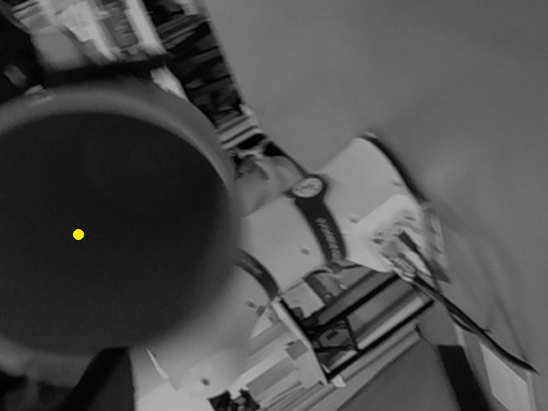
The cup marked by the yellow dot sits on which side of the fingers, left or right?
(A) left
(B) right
A
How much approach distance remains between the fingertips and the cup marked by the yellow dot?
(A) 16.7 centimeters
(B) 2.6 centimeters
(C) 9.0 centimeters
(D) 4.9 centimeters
D
